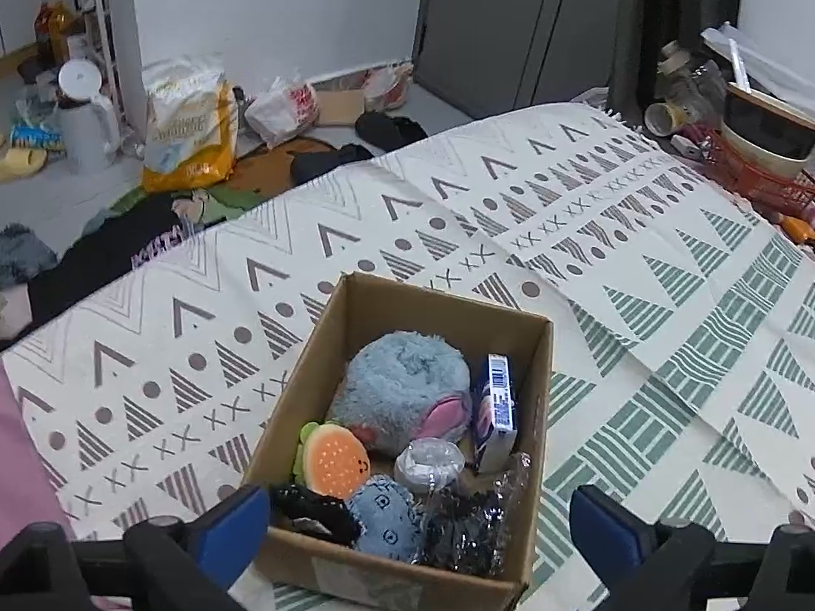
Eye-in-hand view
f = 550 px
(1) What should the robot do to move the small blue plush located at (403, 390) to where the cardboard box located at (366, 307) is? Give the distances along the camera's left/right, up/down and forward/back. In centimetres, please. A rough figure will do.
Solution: Left: 3 centimeters, then up: 6 centimeters, then forward: 5 centimeters.
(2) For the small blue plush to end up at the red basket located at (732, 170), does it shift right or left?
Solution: Right.
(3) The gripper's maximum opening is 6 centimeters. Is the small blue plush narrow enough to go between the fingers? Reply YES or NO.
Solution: NO.
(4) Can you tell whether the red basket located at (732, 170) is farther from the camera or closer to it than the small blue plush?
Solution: Farther.
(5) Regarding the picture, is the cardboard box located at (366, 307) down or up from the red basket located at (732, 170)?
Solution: Down.
